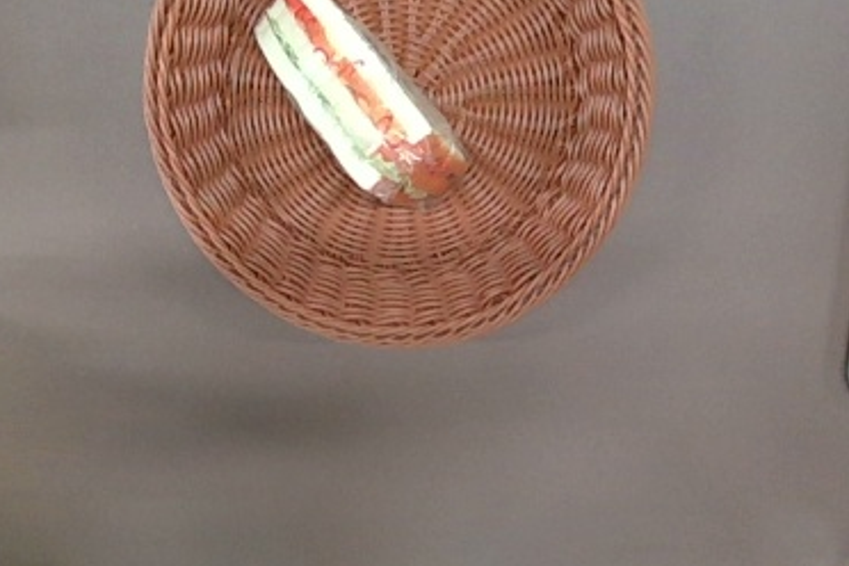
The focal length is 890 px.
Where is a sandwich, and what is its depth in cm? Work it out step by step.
Pixel: (357, 90)
Edges: (315, 130), (391, 61)
Size in pixels = sqrt((391 - 315)**2 + (130 - 61)**2) = 103 px
Physical size ~ 5.4 cm
Depth = focal length * physical size / size in pixels = 890 * 5.4 / 103 = 46.7 cm
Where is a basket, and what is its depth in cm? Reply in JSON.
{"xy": [528, 204], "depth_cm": 57.4}
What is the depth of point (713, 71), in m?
0.56
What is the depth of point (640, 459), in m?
0.66
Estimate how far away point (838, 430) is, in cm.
64.9
